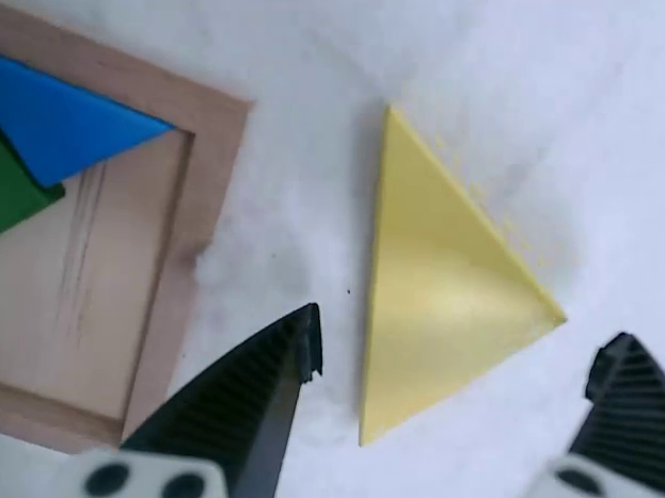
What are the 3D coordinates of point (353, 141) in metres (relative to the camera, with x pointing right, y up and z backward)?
(0.005, 0.024, -0.108)

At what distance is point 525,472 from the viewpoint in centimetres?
15.0

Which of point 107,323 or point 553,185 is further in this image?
point 107,323

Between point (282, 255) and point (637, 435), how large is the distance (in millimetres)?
82

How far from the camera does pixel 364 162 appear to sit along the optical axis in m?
0.11

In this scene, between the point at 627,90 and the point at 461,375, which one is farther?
the point at 461,375

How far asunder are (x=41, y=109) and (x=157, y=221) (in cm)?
3.3

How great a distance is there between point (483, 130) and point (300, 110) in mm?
40

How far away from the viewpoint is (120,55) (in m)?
0.10

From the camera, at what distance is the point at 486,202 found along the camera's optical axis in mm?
112

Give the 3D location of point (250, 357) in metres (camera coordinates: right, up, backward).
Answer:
(-0.018, -0.023, -0.103)

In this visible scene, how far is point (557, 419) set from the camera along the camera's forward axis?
14.0 centimetres

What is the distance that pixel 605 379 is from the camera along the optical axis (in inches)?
3.66

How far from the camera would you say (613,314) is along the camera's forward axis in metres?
0.12

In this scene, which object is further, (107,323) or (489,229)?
(107,323)

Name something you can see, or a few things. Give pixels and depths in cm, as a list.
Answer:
- yellow triangle [440,283]: 11.7 cm

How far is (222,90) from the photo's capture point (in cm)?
10.5

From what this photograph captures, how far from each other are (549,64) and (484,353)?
0.07 m
